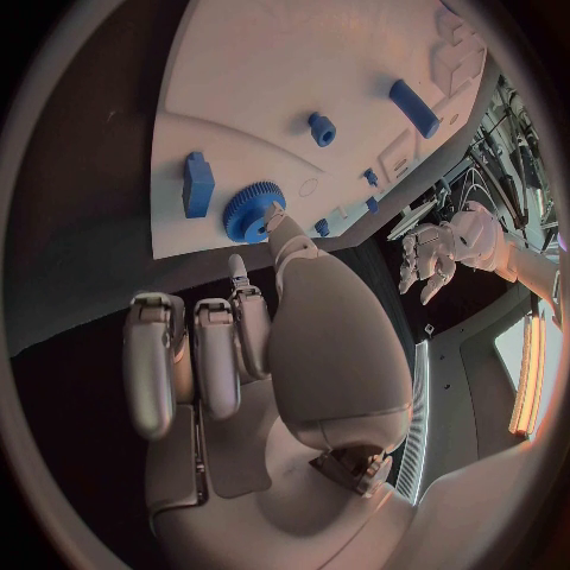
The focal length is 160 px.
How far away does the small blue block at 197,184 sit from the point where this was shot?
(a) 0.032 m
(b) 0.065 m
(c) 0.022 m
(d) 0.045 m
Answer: (b) 0.065 m
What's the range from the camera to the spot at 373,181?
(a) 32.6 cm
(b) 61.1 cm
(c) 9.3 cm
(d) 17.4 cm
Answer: (d) 17.4 cm
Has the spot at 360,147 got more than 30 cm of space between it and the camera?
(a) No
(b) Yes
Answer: (a) No
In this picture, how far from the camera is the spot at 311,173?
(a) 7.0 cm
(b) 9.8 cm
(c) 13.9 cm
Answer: (c) 13.9 cm
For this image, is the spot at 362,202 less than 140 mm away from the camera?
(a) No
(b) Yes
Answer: (a) No
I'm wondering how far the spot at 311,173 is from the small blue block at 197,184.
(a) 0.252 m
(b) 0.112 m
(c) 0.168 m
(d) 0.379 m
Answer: (b) 0.112 m
